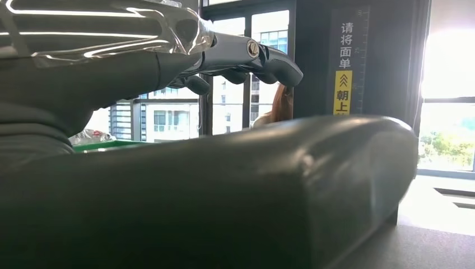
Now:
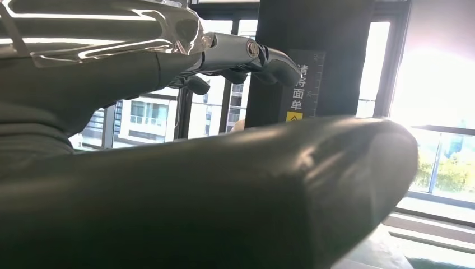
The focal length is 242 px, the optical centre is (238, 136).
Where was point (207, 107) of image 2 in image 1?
[226, 108]
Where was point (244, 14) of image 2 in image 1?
[255, 11]
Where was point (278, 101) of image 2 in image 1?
[325, 63]
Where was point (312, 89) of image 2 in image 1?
[360, 45]
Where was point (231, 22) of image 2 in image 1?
[243, 19]
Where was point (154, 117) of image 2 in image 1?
[176, 124]
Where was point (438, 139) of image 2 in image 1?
[473, 112]
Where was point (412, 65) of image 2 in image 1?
[437, 38]
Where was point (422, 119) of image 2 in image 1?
[454, 93]
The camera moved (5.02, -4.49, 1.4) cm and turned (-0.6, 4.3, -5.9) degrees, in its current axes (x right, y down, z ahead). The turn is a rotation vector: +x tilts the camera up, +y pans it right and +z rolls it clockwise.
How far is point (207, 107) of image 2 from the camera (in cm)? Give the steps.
Same point in image 1: (226, 108)
Lens distortion: small
Without the rotation = (226, 108) rotated by (0.6, -4.3, 5.9) degrees = (211, 103)
Shift in x = 211 − 207 = 4 px, too small to triangulate
Depth by eye ≈ 245.7 cm
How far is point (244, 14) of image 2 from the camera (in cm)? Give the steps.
Same point in image 1: (255, 11)
Lens distortion: small
Without the rotation = (255, 11) rotated by (0.6, -4.3, 5.9) degrees = (250, 10)
Shift in x = 250 − 244 = 6 px, too small to triangulate
Depth by eye ≈ 186.7 cm
